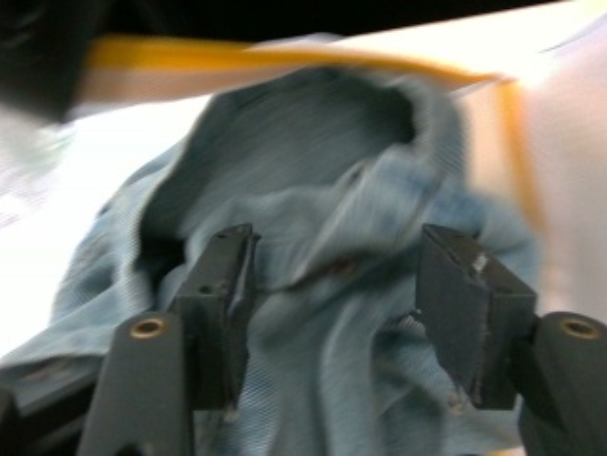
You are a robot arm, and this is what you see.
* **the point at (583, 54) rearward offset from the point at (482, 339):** 21.2 centimetres
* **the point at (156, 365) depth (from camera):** 6.1 centimetres
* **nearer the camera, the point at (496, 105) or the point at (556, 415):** the point at (556, 415)
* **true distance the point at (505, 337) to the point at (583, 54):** 30.1 centimetres
